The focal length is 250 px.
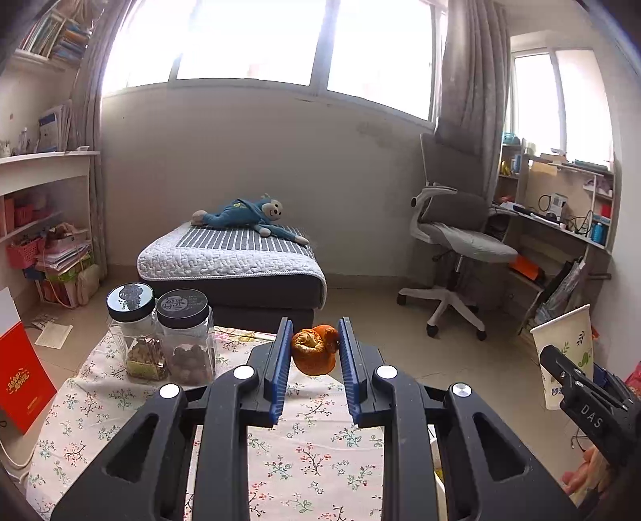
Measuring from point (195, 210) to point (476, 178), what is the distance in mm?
1609

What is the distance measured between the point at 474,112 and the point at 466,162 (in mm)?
374

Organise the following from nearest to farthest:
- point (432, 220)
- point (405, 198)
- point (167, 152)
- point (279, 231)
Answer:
point (279, 231) → point (167, 152) → point (432, 220) → point (405, 198)

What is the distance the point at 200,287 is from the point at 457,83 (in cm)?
173.6

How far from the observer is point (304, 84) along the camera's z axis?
102.9cm

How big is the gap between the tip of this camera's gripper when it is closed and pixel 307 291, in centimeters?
57.0

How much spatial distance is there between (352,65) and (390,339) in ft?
4.74

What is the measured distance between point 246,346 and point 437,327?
3.144ft

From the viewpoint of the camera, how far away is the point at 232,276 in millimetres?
634

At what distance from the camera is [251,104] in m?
1.00

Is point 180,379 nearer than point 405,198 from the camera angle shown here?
Yes

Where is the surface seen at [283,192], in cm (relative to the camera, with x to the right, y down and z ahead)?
(-16.4, -36.7, 120.4)

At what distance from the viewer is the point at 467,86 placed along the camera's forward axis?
40.19 inches

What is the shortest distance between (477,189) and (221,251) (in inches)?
56.53

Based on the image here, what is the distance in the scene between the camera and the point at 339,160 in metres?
1.20

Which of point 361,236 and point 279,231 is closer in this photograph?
point 279,231

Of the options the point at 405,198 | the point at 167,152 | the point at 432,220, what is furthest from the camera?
the point at 405,198

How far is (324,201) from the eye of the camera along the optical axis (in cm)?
126.7

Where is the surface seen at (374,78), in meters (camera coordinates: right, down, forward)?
(0.336, -1.068, 1.086)

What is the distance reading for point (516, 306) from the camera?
1317 millimetres

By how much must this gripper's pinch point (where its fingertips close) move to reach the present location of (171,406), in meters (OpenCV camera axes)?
(-0.041, 0.005, -0.078)

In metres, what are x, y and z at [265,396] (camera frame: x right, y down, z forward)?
(-0.015, 0.040, 0.068)

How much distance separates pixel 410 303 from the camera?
1.38 meters

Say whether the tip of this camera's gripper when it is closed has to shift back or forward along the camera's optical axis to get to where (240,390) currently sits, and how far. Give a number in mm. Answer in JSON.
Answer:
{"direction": "back", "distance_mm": 63}

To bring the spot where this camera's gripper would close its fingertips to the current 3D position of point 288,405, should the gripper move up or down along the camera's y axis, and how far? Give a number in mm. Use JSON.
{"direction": "down", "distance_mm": 212}

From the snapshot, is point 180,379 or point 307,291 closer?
point 180,379

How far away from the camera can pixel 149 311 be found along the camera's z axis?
331 millimetres
